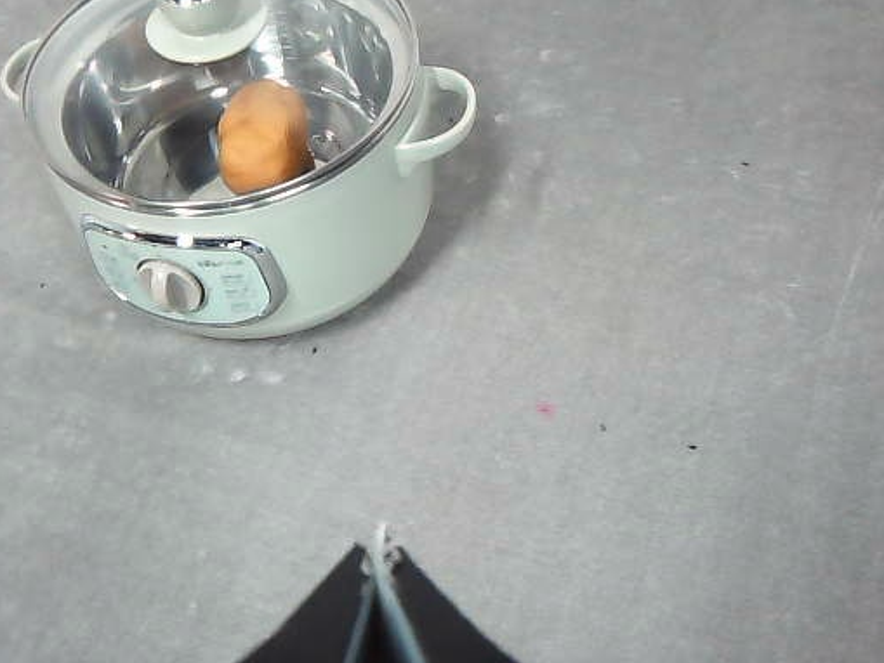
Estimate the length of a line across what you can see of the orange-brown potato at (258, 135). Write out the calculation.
Real span ≈ 5.7 cm
Endpoints: (219, 141), (307, 129)
Apparent span = √((307 − 219)² + (141 − 129)²) = 89 px
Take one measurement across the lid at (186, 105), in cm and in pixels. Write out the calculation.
Real span ≈ 23.2 cm
Endpoints: (25, 105), (402, 105)
Apparent span = 402 − 25 = 377 px
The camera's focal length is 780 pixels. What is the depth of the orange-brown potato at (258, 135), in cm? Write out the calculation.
Distance from the camera = focal length × real span ÷ apparent span = 780 × 5.7 ÷ 89 = 50.0 cm
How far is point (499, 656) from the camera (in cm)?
9.3
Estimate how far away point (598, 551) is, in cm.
44.9
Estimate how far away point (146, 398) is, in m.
0.52
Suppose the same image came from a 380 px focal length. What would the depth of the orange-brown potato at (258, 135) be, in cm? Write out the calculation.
Distance from the camera = focal length × real span ÷ apparent span = 380 × 5.7 ÷ 89 = 24.3 cm
